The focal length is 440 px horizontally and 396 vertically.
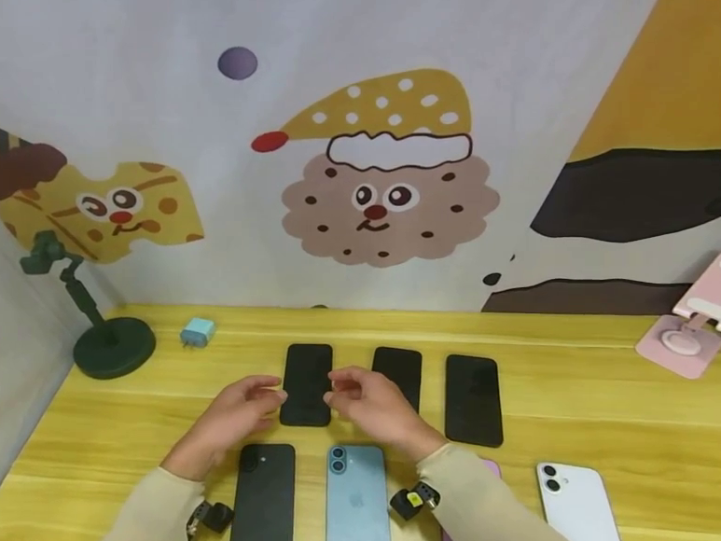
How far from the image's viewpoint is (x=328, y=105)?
1.498 ft

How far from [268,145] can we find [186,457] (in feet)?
1.246

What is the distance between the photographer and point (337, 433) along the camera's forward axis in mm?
575

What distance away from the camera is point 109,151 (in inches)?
18.63

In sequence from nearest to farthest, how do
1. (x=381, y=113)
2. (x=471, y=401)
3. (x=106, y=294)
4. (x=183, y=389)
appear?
(x=381, y=113)
(x=183, y=389)
(x=106, y=294)
(x=471, y=401)

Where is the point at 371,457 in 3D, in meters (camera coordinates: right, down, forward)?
(0.014, 0.262, 0.551)

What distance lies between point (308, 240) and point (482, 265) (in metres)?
0.263

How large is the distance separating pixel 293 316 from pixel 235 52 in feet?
1.505

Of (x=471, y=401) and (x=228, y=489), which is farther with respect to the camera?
(x=471, y=401)

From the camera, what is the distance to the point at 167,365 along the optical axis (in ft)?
2.130

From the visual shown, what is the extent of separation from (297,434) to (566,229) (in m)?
0.471

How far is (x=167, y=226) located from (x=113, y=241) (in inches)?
3.52

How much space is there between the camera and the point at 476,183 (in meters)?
0.549

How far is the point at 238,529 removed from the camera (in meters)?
0.475

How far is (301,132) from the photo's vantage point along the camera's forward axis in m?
0.475

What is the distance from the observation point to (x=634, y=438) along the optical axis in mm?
605

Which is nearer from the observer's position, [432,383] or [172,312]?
[432,383]

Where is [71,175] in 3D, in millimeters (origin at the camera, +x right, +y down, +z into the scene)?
(-347, -128, 489)

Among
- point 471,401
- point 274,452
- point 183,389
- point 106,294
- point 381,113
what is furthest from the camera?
point 471,401

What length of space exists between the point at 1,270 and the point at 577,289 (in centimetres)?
82.0

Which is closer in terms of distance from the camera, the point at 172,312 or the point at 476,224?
the point at 476,224

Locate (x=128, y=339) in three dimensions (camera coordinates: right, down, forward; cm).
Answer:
(-37.3, 12.2, 65.5)

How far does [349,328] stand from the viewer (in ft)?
2.368
